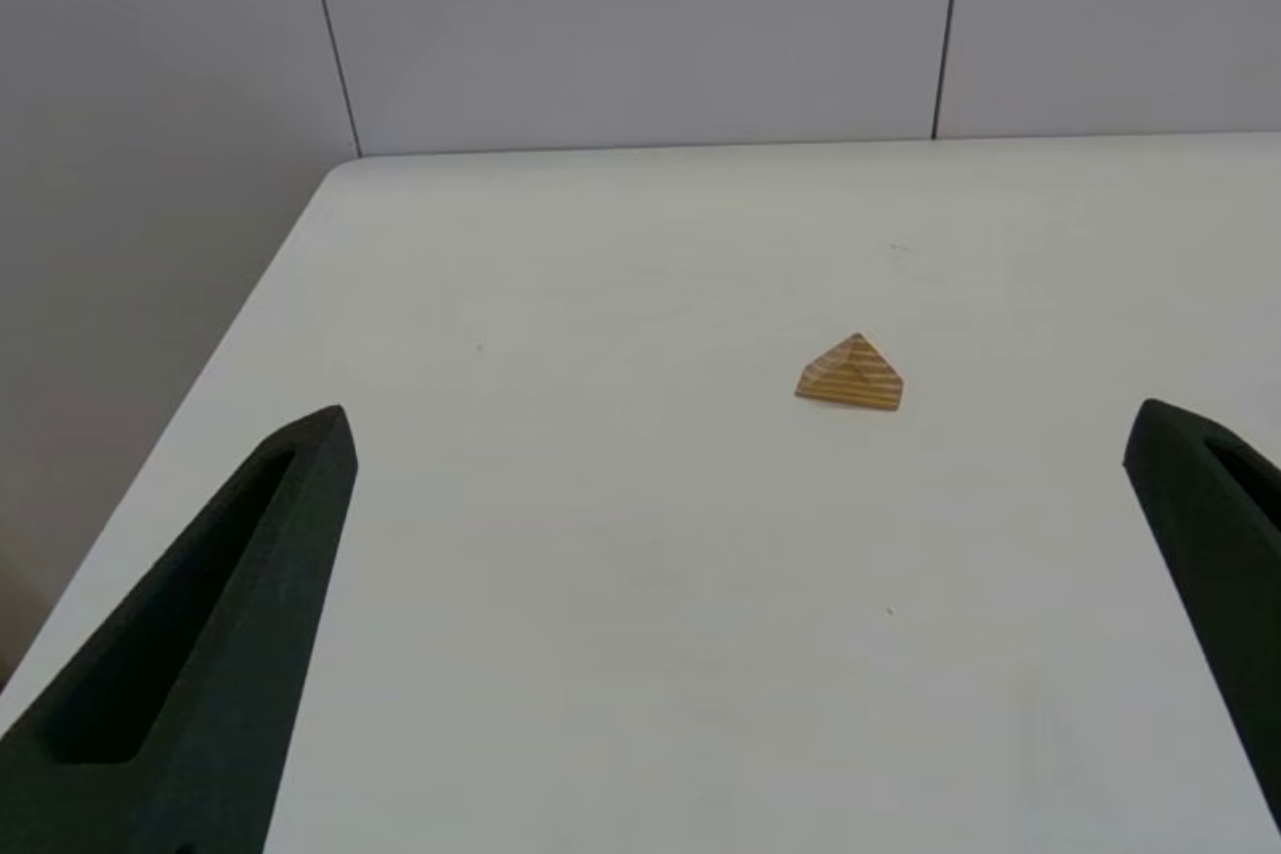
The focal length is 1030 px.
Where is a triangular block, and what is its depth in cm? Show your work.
Position in the image: (852, 372)
Edges: (811, 363), (898, 375)
Span in pixels = √((898 - 811)² + (375 - 363)²) = 88 px
Real span ≈ 4.1 cm
Distance = focal length × real span / span in pixels = 1030 × 4.1 / 88 = 48.0 cm
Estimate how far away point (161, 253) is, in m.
0.768
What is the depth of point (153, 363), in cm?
84.0
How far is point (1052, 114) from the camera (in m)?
0.690
